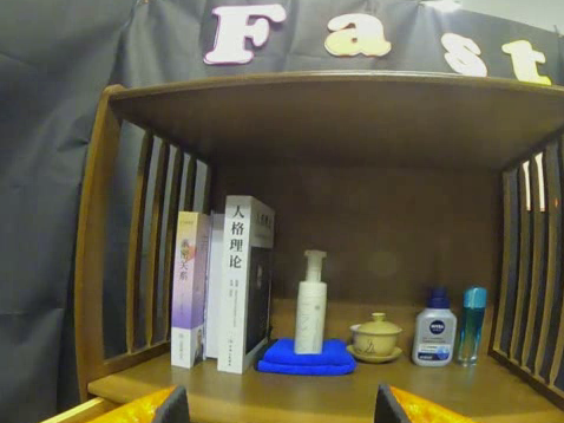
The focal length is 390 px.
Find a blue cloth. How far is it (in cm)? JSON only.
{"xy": [322, 363], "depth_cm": 49.7}
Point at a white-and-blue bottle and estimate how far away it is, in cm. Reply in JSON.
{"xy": [438, 319], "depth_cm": 53.1}
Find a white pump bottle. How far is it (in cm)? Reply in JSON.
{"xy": [312, 290], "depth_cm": 56.2}
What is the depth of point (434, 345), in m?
0.53
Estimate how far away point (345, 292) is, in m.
0.65
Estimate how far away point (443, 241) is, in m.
0.63
